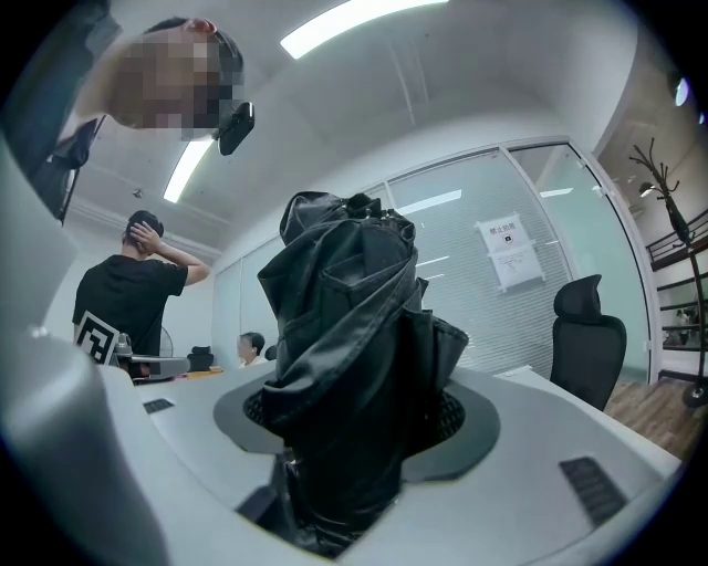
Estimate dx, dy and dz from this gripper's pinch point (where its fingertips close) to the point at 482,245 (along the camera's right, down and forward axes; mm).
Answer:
(740, -243, 715)

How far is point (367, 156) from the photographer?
1360mm

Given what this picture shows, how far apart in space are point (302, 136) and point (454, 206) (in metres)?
1.959

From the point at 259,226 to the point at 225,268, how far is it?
3.271ft

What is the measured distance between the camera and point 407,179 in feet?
3.699

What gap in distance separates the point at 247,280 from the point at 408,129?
7.864 ft

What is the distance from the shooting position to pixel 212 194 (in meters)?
2.044

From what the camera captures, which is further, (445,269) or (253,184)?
(253,184)

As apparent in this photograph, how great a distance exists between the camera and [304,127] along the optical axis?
5.109 feet

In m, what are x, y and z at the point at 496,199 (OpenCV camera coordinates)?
(0.885, -0.501, 0.813)

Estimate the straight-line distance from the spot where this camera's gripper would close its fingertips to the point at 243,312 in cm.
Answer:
216.4

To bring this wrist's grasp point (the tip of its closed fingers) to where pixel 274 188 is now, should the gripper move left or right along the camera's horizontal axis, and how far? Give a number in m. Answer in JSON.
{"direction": "left", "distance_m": 1.086}

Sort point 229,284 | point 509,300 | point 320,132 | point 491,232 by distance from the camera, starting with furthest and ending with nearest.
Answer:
point 229,284 → point 320,132 → point 491,232 → point 509,300

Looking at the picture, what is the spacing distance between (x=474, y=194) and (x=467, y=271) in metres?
0.529

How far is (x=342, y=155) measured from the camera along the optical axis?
4.985 ft

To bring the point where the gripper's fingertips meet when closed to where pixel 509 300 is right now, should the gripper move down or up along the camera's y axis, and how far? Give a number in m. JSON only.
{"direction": "down", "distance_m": 0.061}

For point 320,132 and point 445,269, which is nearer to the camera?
point 445,269

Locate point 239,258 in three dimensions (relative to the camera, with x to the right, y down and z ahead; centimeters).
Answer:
(-161.9, -28.9, 205.5)

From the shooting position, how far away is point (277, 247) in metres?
1.688

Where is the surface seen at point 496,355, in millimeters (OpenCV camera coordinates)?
(742, 405, 685)

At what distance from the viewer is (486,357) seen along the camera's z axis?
708 mm

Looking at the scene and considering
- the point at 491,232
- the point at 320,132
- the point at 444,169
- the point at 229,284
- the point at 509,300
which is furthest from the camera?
the point at 229,284

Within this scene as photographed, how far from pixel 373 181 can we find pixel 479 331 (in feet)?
4.278

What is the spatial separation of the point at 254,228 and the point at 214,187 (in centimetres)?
113.9

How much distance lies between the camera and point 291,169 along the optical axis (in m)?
1.893

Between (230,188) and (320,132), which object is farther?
(230,188)

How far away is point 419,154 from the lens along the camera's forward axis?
112.2cm
